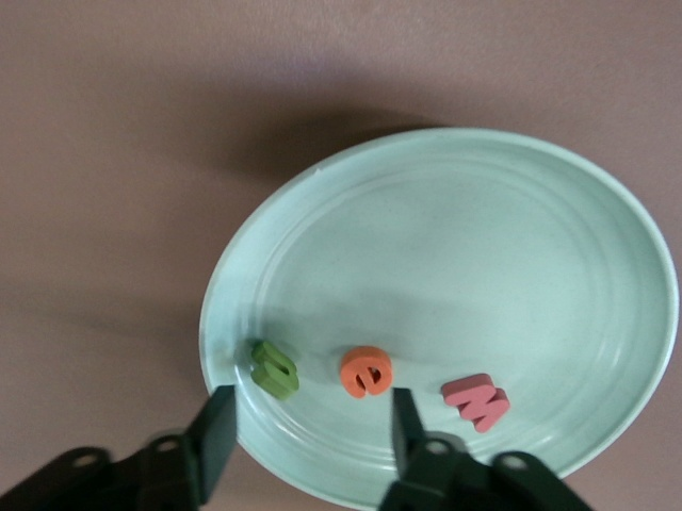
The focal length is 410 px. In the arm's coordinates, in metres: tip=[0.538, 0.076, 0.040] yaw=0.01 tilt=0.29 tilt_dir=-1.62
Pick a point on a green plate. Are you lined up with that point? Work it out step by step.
Green plate: pixel (480, 245)
Spot straight below the gripper: (321, 348)
Error right in the picture ≈ 0.070 m
Error up in the picture ≈ 0.053 m
Picture right, in the arm's axes = (cos(yaw), sin(yaw)) = (cos(0.01), sin(0.01)) = (1.000, 0.010)
Picture up, in the arm's axes = (-sin(yaw), cos(yaw)) = (-0.010, 1.000)
Move = error right · picture right + error up · picture up = 0.070 · (1.000, 0.010) + 0.053 · (-0.010, 1.000) = (0.069, 0.054) m
Target = tip + move = (0.538, 0.076) + (0.069, 0.054) = (0.607, 0.130) m
Distance to move = √(0.069² + 0.054²) = 0.088 m
Lined up (within 0.02 m)? 0.088 ≥ 0.02, so no
